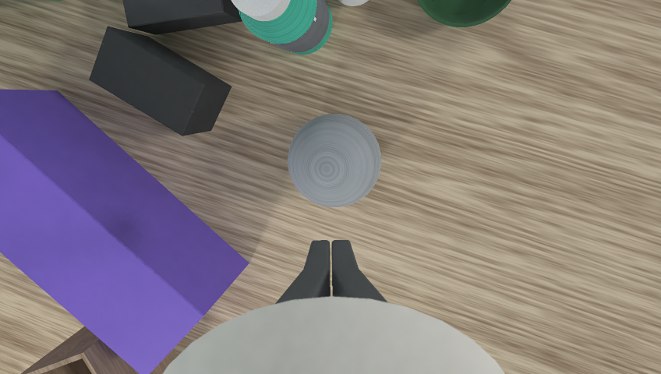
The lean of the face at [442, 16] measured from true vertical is 27 deg.
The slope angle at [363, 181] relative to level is 49 deg.
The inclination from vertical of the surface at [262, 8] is 90 deg.
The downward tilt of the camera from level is 74 deg.
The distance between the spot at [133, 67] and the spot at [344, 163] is 164 mm.
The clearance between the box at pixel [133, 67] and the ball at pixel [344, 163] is 70 mm.
